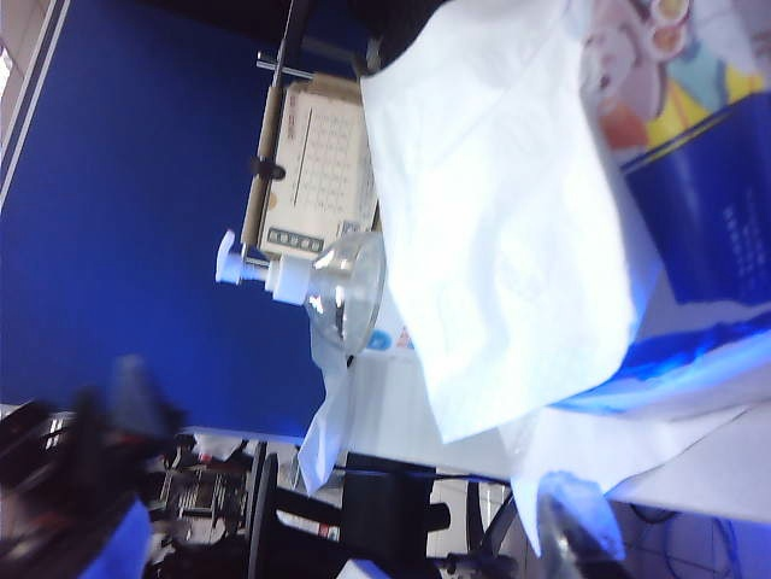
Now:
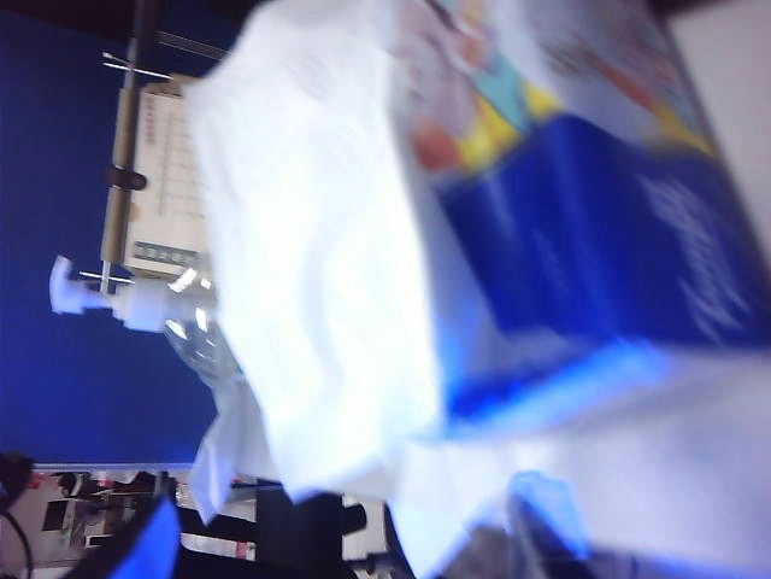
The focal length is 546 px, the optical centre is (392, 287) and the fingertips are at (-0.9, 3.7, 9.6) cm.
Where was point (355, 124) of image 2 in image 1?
[541, 109]
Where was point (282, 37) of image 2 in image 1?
[463, 34]
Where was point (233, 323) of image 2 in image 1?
[395, 285]
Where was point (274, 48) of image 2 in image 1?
[454, 44]
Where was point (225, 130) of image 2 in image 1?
[400, 118]
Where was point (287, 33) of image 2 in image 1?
[469, 29]
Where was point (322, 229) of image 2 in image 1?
[497, 204]
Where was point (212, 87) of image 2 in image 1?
[388, 79]
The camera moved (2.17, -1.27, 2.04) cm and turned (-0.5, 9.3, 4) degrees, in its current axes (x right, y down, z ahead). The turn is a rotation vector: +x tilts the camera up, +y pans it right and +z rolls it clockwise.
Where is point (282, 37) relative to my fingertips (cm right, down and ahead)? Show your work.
In image 1: (463, 34)
Lens distortion: small
Corrected for the turn = (463, 34) rotated by (0.5, -9.3, -4) degrees = (356, 28)
Parallax in x = 356 − 282 = 74 px
Pixels from centre = 356 − 392 = -36 px
Depth = (focal length × move right − pixels from centre × move ahead) / parallax = (546 × 2.17 − (-36) × 2.04) / 74 = (1184.82 − (-73.44)) / 74 = 1258.26 / 74 = 17.0 cm
Right of the camera = (x − centre x) × depth / focal length = (282 − 392) × 17.0 / 546 = -3.4 cm
Down from the camera = (y − centre y) × depth / focal length = (37 − 287) × 17.0 / 546 = -7.8 cm
Offset = (right, down, depth) − fingertips = (-3.4, -7.8, 17.0) − (-0.9, 3.7, 9.6) = (-2.5, -11.5, 7.4) cm
Would closing now pinch that exact spot? no
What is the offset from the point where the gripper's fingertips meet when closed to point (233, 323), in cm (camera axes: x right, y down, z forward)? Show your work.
In image 1: (395, 285)
Lens distortion: small
Corrected for the turn = (395, 285) rotated by (0.5, -9.3, -4) degrees = (305, 283)
Parallax in x = 305 − 233 = 72 px
Pixels from centre = 305 − 392 = -87 px
Depth = (focal length × move right − pixels from centre × move ahead) / parallax = (546 × 2.17 − (-87) × 2.04) / 72 = (1184.82 − (-177.48)) / 72 = 1362.3 / 72 = 18.9 cm
Right of the camera = (x − centre x) × depth / focal length = (233 − 392) × 18.9 / 546 = -5.5 cm
Down from the camera = (y − centre y) × depth / focal length = (323 − 287) × 18.9 / 546 = 1.2 cm
Offset = (right, down, depth) − fingertips = (-5.5, 1.2, 18.9) − (-0.9, 3.7, 9.6) = (-4.6, -2.5, 9.3) cm
Would closing now pinch that exact spot? no
